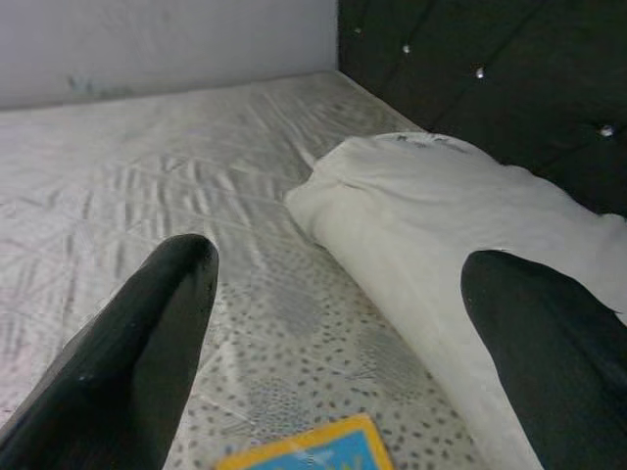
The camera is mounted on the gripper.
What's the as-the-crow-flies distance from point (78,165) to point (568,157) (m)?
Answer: 0.956 m
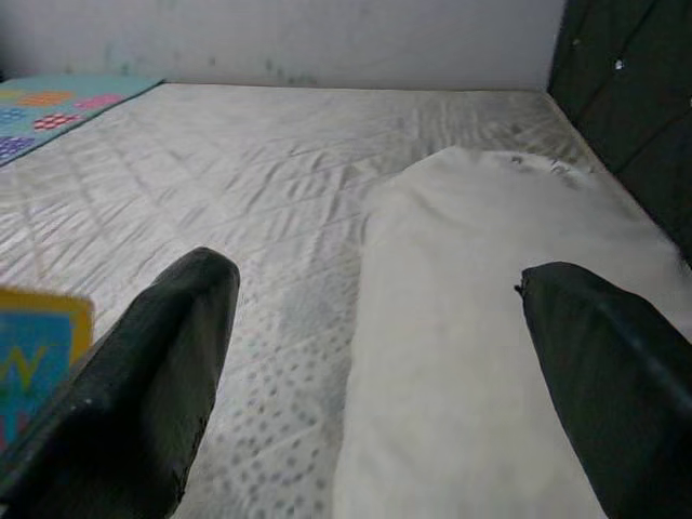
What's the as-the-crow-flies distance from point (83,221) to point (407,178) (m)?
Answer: 0.539 m
